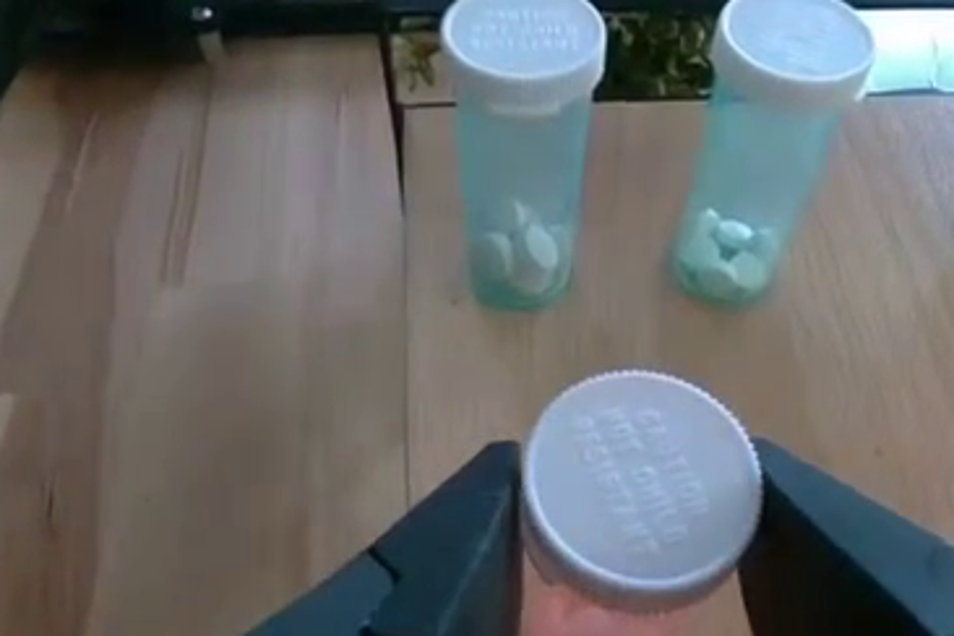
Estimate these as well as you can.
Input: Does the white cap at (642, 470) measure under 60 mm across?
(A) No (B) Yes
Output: B
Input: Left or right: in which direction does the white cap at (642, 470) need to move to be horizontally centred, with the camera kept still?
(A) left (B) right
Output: A
